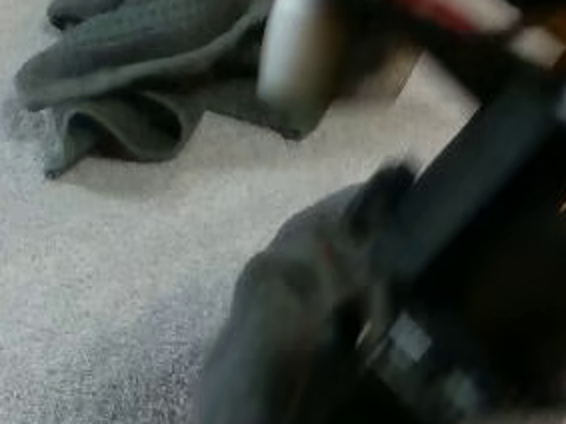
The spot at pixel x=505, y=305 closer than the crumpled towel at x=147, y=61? Yes.
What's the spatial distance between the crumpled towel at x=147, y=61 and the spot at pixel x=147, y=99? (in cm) 2.0 cm.
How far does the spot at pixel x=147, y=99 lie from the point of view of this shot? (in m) 0.604 m.
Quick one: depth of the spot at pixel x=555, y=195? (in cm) 24.6 cm.
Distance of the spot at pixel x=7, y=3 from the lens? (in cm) 68.8 cm.
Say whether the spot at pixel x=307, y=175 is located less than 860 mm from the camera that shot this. Yes.
